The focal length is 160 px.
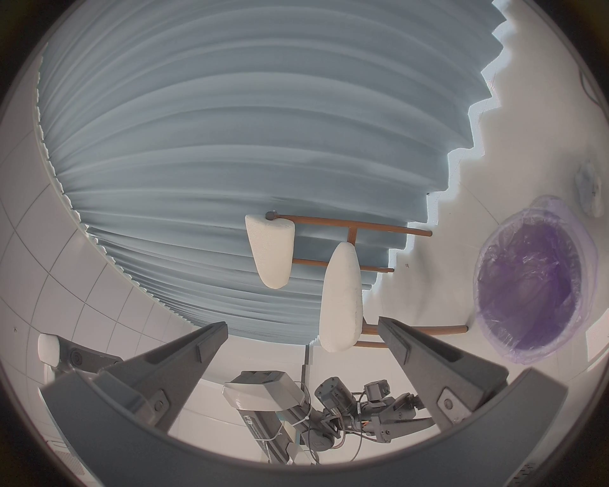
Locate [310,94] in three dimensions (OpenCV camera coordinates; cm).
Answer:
(1.9, -42.5, 37.4)

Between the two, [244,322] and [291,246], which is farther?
[244,322]

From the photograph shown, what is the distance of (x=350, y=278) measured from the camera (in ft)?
1.427

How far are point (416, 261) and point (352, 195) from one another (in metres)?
0.472

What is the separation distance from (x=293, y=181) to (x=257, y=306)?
1.405 meters

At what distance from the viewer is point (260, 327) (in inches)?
93.32

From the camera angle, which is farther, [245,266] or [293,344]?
[293,344]

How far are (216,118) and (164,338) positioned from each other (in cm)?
353.7

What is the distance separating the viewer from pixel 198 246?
2.860ft

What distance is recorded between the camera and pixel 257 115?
1.440 ft

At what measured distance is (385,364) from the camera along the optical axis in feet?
2.473

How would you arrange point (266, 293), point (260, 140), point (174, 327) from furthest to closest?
1. point (174, 327)
2. point (266, 293)
3. point (260, 140)

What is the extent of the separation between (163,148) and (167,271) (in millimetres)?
1225

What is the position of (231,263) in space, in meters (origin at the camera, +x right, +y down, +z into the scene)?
(-0.451, 0.129, 0.969)

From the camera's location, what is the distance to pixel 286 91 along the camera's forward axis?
0.366 metres

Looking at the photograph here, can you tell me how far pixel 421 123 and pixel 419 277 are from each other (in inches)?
25.46

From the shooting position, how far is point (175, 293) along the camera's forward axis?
1.641m

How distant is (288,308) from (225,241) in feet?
3.378

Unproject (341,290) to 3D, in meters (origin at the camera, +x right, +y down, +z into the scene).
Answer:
(0.108, 0.139, 0.462)

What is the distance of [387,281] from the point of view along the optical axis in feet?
3.121

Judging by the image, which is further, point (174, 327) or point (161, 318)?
point (174, 327)

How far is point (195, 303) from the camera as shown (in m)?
1.767

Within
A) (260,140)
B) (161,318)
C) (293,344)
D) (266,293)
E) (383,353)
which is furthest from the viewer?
(293,344)
